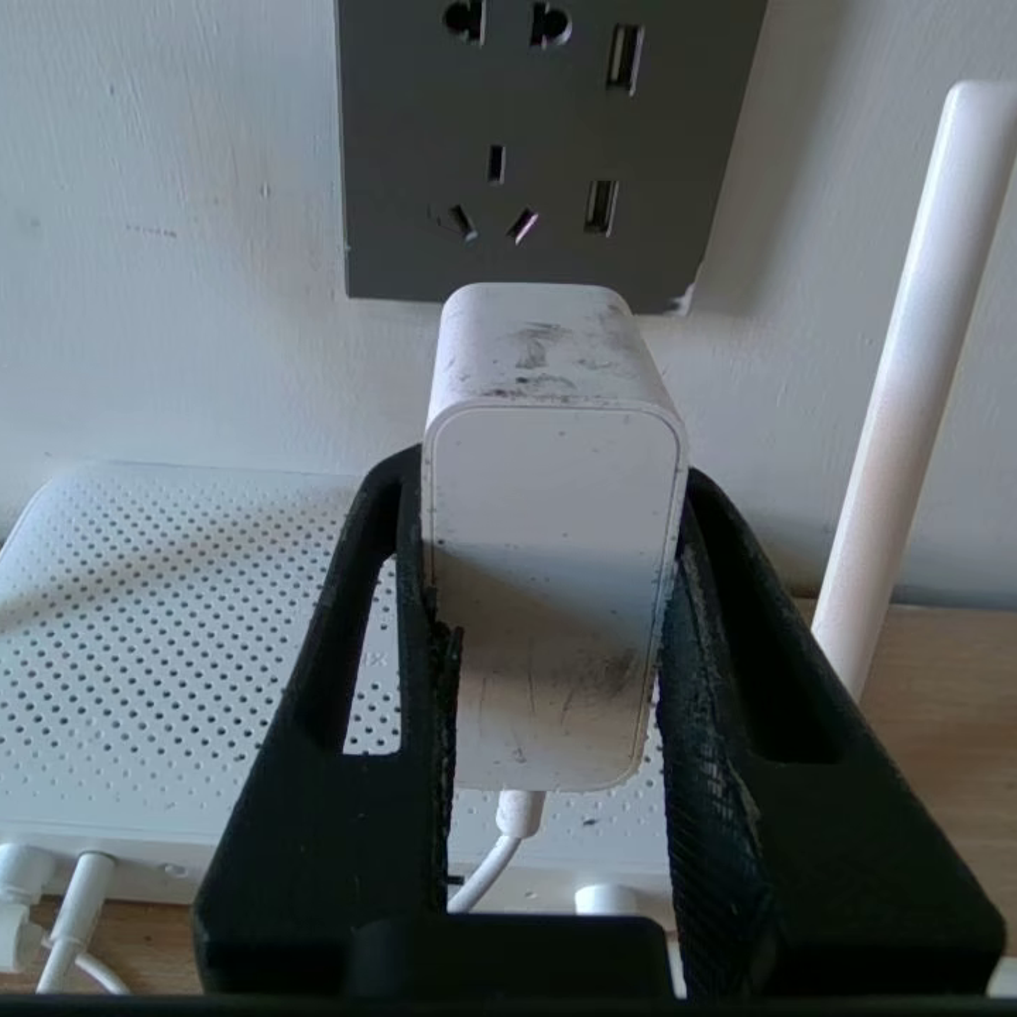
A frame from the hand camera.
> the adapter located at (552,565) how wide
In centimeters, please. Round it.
3 centimeters
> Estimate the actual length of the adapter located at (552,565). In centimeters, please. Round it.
7 centimeters
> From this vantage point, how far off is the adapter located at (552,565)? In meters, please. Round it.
0.11 meters
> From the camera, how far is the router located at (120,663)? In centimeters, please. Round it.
24 centimeters
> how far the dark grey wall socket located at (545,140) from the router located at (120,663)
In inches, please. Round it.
7 inches
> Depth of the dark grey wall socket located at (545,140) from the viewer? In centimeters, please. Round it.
21 centimeters
